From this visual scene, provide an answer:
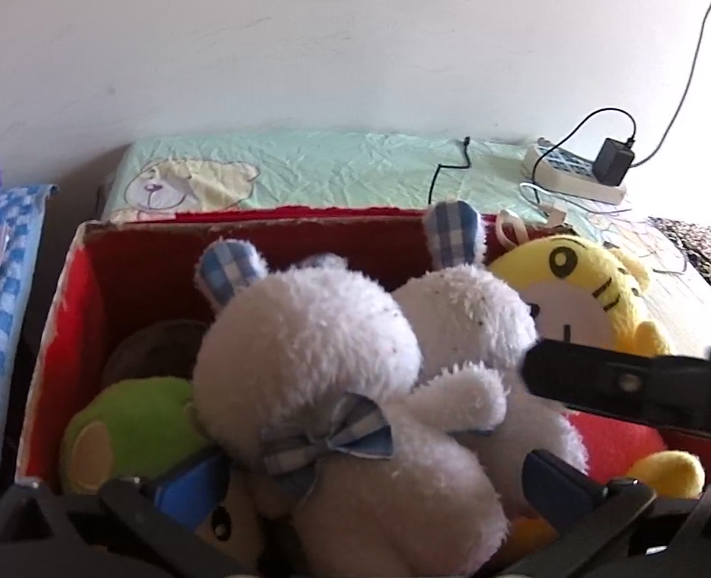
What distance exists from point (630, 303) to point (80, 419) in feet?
0.826

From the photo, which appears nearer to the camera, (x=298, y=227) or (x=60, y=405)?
(x=60, y=405)

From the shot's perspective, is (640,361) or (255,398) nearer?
(640,361)

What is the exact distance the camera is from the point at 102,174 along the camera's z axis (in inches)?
22.95

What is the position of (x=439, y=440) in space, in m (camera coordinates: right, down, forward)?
(0.026, 0.048, 0.140)

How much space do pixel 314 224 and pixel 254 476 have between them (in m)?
0.133

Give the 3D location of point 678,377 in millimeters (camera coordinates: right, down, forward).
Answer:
(77, 19, 90)

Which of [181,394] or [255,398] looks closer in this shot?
[255,398]

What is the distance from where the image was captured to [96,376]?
0.212m

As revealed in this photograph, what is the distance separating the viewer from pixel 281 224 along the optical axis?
0.233m

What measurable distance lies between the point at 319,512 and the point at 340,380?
0.140 ft

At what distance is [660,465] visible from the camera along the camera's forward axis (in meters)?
0.156

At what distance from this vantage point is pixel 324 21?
0.541 metres

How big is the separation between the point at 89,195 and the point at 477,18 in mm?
615

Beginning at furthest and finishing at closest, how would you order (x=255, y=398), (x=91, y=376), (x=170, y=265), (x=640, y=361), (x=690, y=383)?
(x=170, y=265) > (x=91, y=376) > (x=255, y=398) > (x=640, y=361) > (x=690, y=383)

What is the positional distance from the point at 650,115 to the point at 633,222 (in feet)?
1.132

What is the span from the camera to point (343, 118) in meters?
0.649

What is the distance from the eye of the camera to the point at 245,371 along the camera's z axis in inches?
5.16

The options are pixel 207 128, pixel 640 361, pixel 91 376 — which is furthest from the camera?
pixel 207 128

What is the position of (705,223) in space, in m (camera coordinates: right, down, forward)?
(1.024, -0.226, 1.080)

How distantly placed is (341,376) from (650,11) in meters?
0.890

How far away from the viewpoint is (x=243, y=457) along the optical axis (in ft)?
0.449

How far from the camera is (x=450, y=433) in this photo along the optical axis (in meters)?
0.148
